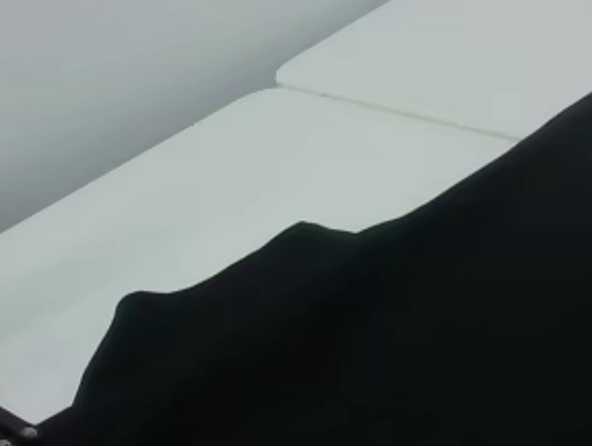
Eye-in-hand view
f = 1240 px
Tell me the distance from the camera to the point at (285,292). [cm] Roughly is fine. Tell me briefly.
59 cm or so.
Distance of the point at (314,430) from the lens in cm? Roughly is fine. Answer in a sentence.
It's about 49 cm away.
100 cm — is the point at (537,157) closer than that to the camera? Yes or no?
yes
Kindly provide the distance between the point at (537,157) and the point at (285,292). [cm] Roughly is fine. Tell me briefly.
Estimated: 14 cm.
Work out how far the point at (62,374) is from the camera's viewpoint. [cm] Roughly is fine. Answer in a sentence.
That's 61 cm.
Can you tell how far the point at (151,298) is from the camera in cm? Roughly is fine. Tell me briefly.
Approximately 64 cm.
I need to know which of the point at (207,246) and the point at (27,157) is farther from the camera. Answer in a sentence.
That's the point at (27,157).
